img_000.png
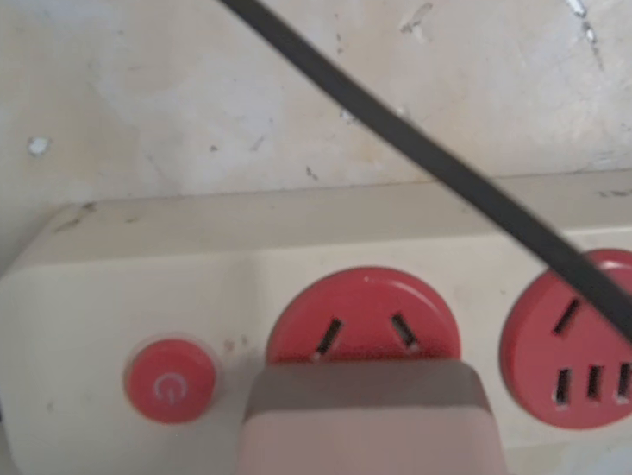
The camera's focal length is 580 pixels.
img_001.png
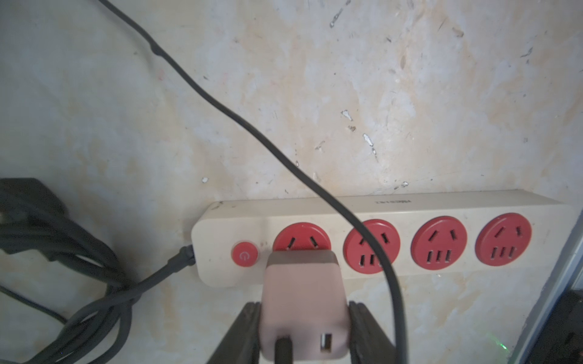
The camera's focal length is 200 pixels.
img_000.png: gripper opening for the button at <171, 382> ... 1.5 cm
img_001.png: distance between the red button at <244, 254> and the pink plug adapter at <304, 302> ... 5.1 cm
